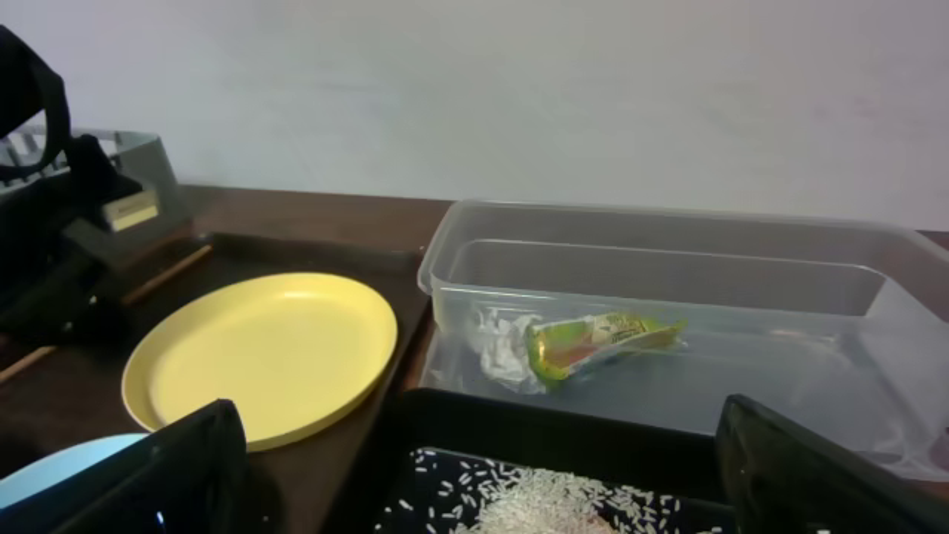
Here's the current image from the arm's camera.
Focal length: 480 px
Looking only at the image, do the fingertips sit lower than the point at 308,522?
No
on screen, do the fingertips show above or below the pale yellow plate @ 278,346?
Below
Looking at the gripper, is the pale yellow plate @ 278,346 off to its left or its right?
Left
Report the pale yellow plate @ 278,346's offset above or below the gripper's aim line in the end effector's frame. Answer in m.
0.138 m down
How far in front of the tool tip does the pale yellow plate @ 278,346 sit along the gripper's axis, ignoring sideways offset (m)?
0.235 m
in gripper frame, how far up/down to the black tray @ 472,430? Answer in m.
0.131 m down
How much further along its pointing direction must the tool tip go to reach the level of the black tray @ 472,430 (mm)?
141 mm
